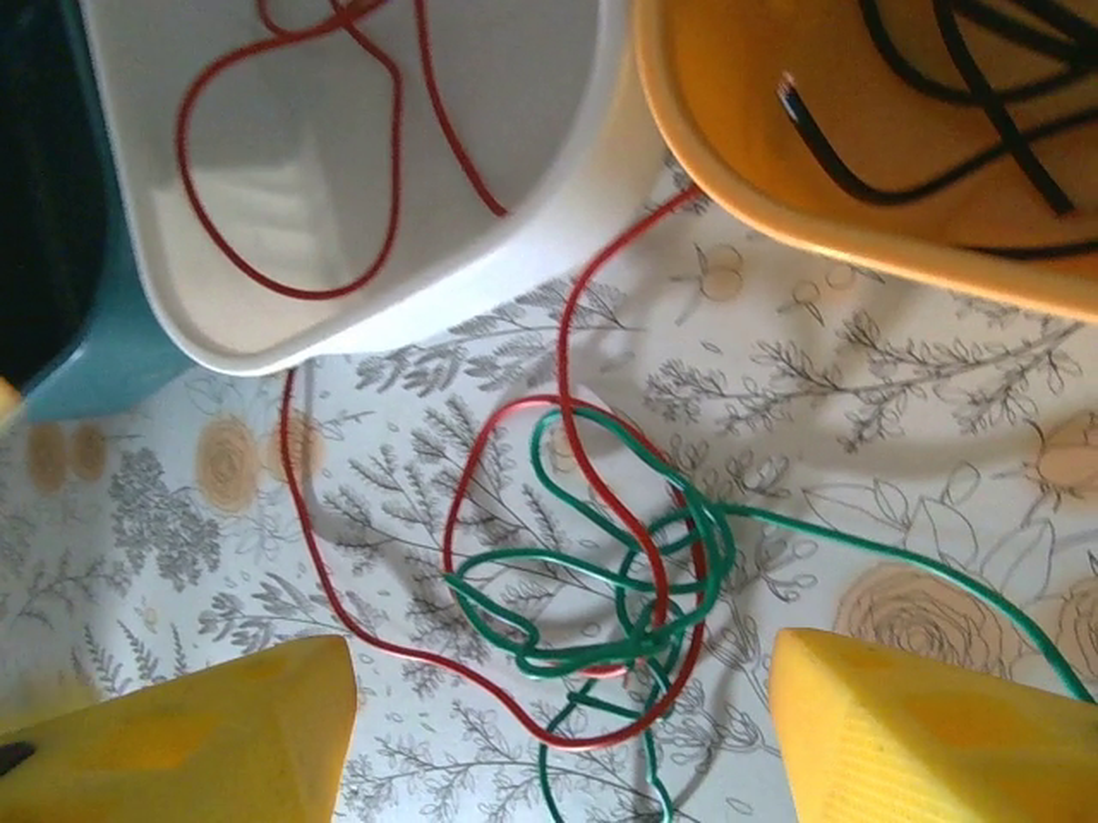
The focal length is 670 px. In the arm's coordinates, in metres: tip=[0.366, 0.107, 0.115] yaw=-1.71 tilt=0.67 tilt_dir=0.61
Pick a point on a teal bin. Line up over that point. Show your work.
Teal bin: pixel (86, 350)
Where the gripper would land: (733, 551)
Offset right in the picture ≈ -0.193 m
Offset up in the picture ≈ 0.062 m
Picture right, in the arm's axes = (cos(yaw), sin(yaw)) = (cos(-1.71), sin(-1.71)) = (-0.139, -0.990)
Picture up, in the arm's axes = (-sin(yaw), cos(yaw)) = (0.990, -0.139)
Move = offset right · picture right + offset up · picture up = -0.193 · (-0.139, -0.990) + 0.062 · (0.990, -0.139) = (0.088, 0.182) m
Goal = tip + move = (0.366, 0.107) + (0.088, 0.182) = (0.454, 0.289) m
Length of the move = √(0.088² + 0.182²) = 0.202 m
Lined up before moving (within 0.02 m)? 0.202 ≥ 0.02, so no
